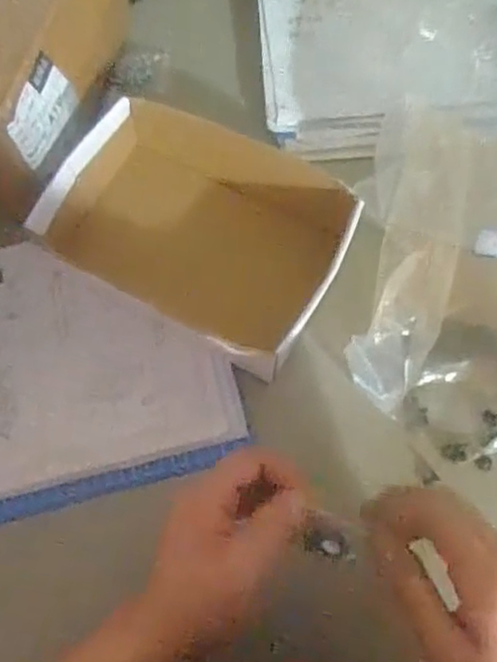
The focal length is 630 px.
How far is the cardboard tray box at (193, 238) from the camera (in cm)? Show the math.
Opposite edges: (78, 142), (324, 296)
Real size ≈ 23.8 cm
Apparent size = √((324 − 78)² + (296 − 142)²) = 290 px
Distance from the camera = focal length × real size ÷ apparent size = 630 × 23.8 ÷ 290 = 51.7 cm
